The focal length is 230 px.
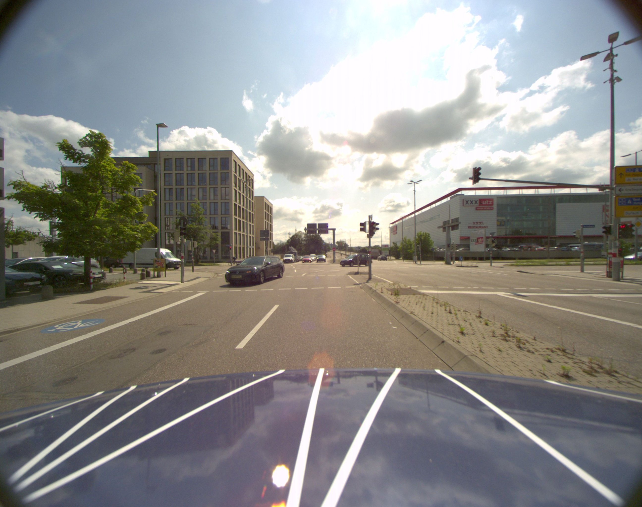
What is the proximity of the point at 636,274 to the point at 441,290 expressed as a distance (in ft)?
58.8

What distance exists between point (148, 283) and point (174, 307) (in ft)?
23.3

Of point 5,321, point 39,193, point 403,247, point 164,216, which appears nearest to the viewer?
point 5,321

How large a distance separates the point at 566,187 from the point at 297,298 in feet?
52.6

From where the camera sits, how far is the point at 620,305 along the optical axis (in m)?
7.25

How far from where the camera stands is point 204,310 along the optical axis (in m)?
6.97

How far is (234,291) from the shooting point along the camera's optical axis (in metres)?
10.3

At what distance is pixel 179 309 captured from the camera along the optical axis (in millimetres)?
7102

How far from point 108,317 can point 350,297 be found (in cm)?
727

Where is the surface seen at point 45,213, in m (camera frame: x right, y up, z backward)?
(-10.83, 1.67, -8.83)

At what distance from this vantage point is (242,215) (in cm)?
5901

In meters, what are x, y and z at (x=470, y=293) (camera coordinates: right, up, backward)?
(6.08, -1.52, -9.23)

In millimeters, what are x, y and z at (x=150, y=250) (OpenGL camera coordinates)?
(-20213, 698, -26484)

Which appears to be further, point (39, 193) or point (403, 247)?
point (403, 247)

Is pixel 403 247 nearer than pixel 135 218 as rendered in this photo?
No

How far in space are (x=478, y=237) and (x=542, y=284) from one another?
39409mm

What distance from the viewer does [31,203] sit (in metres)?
8.60

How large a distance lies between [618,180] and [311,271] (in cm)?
1993

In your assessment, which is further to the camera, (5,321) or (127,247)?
(127,247)

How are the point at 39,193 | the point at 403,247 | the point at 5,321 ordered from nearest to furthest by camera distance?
the point at 5,321, the point at 39,193, the point at 403,247

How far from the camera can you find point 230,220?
2100 inches

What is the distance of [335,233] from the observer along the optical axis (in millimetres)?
38130

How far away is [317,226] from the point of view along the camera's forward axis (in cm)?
3775
